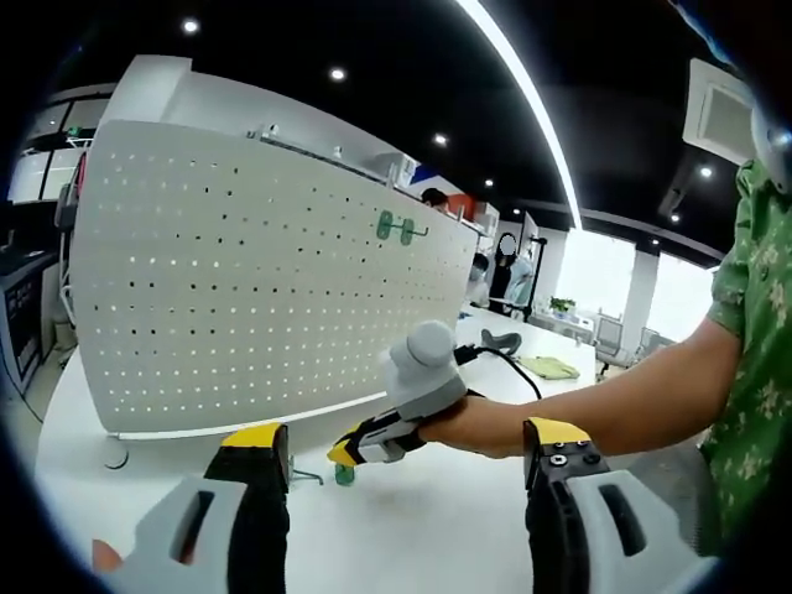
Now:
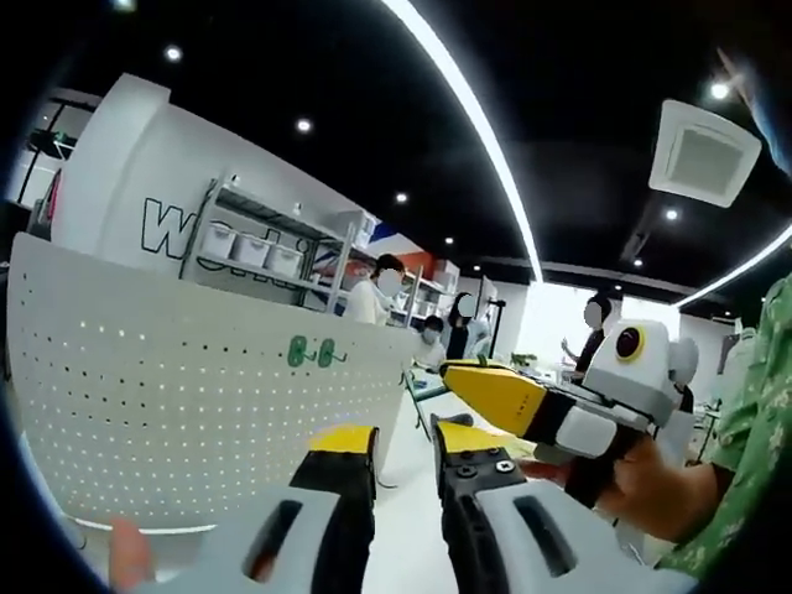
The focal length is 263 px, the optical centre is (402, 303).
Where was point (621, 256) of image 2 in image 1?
[659, 210]
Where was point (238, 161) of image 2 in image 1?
[271, 114]
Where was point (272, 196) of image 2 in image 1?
[312, 142]
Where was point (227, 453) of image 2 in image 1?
[313, 322]
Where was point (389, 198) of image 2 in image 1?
[427, 140]
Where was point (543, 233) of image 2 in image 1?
[582, 180]
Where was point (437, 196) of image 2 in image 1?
[476, 138]
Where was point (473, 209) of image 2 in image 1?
[512, 152]
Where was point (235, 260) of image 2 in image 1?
hidden
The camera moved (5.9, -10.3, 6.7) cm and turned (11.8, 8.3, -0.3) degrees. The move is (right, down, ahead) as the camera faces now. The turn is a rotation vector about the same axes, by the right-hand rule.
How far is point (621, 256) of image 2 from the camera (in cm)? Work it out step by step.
Same point in image 1: (659, 210)
Lens distortion: too large to triangulate
Depth by eye ≈ 330.5 cm
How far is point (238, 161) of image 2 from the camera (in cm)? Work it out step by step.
Same point in image 1: (271, 114)
Lens distortion: too large to triangulate
Depth by eye ≈ 201.9 cm
